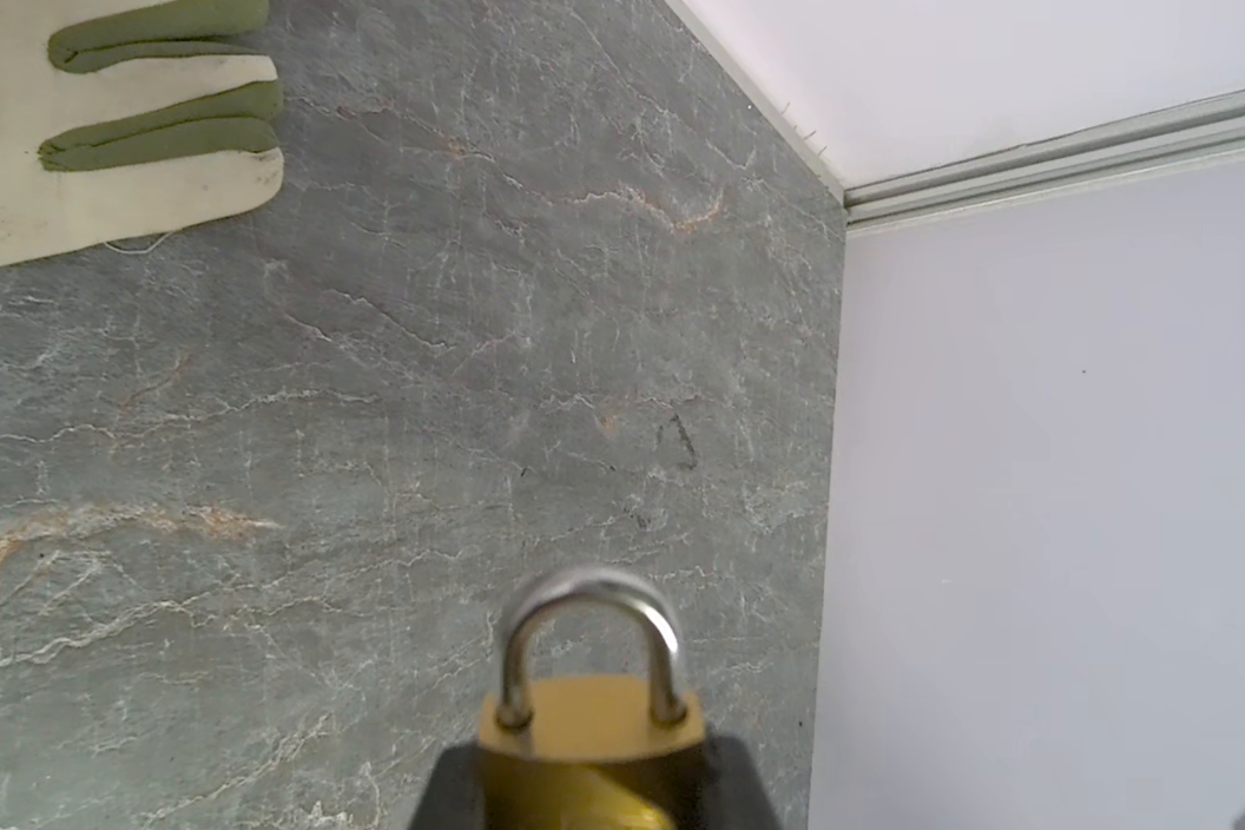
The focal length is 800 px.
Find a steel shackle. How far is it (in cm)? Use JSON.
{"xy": [587, 591], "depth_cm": 8.1}
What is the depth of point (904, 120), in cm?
73.0
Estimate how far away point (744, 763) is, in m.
0.086
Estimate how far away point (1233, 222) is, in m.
0.632
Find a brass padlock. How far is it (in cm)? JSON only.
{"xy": [587, 743], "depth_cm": 8.5}
